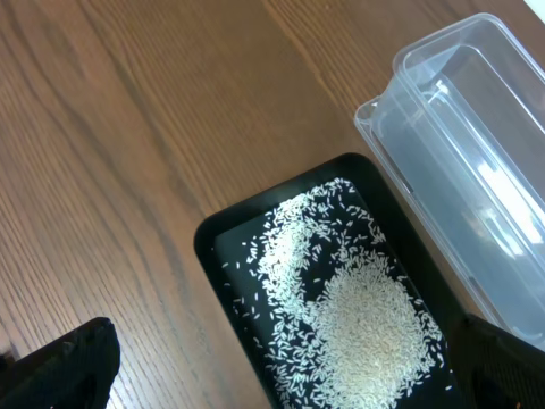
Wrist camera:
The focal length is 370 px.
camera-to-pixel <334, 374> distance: 0.330 metres.
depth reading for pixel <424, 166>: 0.364 metres.
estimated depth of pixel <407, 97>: 0.334 metres.
